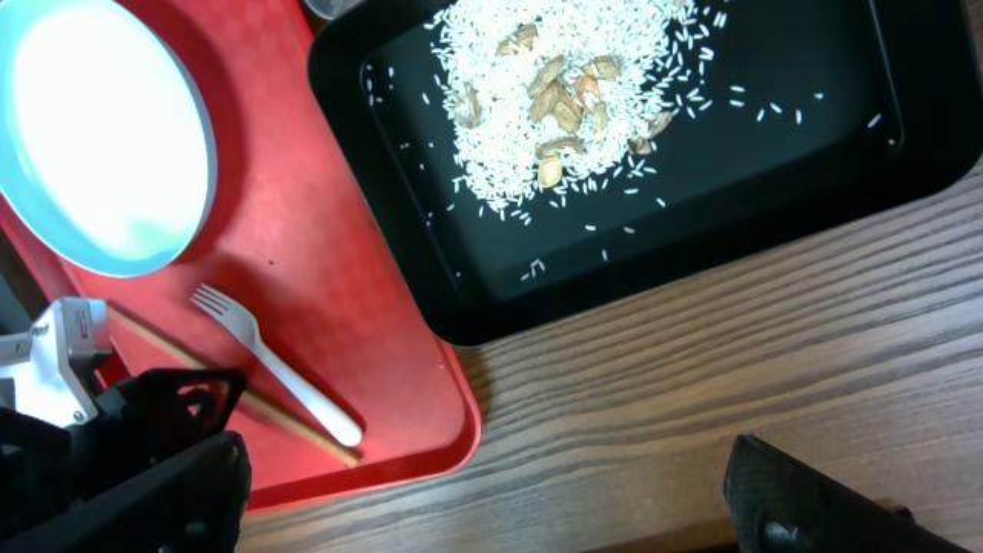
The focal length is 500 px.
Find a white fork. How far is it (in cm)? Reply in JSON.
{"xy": [217, 304], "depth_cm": 36.1}
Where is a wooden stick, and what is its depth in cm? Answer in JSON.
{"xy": [298, 427], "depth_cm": 38.1}
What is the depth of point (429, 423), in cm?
35.3
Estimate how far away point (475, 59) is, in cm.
27.0
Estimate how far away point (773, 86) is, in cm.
24.4
